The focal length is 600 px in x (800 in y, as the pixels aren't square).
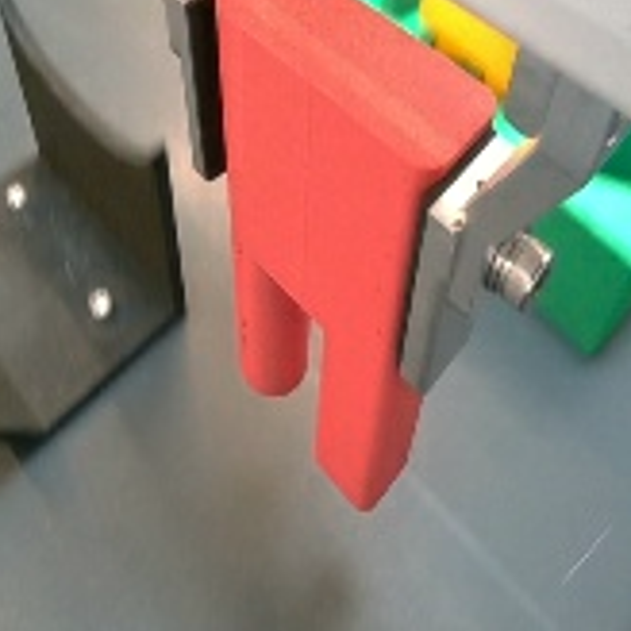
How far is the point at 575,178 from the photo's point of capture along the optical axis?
3.72 inches

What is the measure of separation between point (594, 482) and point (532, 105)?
0.650 ft

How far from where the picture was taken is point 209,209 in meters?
0.321

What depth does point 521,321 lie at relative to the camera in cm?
29.6

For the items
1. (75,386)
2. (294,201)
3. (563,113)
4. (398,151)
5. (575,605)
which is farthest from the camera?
(75,386)

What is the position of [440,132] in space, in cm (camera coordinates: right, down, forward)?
(2.3, -2.5, 11.3)

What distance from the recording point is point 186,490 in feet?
0.792

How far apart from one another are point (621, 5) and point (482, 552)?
0.649ft

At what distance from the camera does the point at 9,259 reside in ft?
0.940

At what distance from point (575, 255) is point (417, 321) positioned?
17.2 centimetres

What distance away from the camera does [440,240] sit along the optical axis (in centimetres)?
11.1

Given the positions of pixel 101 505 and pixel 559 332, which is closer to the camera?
pixel 101 505

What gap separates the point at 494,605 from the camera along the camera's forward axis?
0.741 ft

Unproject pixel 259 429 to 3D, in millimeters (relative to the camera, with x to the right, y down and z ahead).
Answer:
(-24, 37, 257)

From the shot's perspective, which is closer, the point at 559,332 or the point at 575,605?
the point at 575,605

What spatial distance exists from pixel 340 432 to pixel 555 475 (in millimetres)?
128

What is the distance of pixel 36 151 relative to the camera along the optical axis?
336 mm

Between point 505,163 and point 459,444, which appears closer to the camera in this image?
point 505,163

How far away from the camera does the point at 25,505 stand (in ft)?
0.765

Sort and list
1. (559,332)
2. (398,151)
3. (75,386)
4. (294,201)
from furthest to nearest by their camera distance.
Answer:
(559,332)
(75,386)
(294,201)
(398,151)

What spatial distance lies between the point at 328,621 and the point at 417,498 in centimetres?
5.4

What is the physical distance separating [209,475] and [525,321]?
16.2 centimetres

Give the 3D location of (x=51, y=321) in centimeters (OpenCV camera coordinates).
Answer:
(-12.1, 0.2, 27.0)
